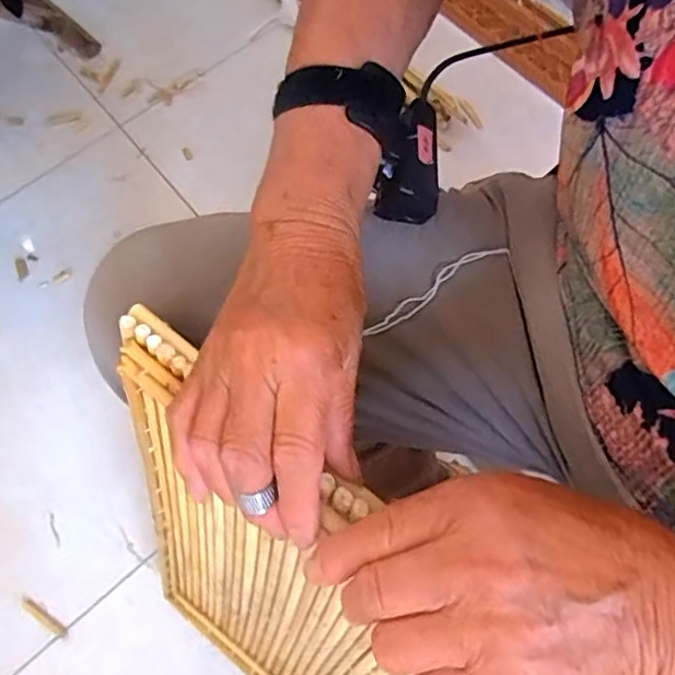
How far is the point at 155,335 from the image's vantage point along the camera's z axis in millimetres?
302

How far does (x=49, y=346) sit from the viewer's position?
0.744 meters

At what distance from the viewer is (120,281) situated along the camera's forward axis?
35.4 centimetres

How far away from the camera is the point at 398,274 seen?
368mm

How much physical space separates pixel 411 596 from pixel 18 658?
0.570 metres

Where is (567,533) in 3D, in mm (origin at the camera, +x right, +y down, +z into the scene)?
(80, 66, 232)

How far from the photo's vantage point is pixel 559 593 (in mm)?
225

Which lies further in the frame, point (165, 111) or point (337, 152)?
point (165, 111)

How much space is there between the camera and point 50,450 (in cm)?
71.0

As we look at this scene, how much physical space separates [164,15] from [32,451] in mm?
635

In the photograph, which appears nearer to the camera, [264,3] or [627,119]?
[627,119]

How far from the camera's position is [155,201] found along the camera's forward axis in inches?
32.18

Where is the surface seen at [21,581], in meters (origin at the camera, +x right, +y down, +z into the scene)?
(-0.322, 0.242, 0.670)

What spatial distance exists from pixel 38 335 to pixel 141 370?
522 mm

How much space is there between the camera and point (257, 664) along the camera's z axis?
634 mm

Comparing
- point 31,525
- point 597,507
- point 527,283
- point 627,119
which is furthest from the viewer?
point 31,525

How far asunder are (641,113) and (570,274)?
5.19 inches

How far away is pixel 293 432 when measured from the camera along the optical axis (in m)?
0.253

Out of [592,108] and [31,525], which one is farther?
[31,525]

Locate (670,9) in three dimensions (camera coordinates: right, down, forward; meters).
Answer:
(0.107, -0.106, 0.189)

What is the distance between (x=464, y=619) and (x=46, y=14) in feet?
3.043

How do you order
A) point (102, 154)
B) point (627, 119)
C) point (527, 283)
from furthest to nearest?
1. point (102, 154)
2. point (527, 283)
3. point (627, 119)

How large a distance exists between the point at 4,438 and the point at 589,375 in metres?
0.635
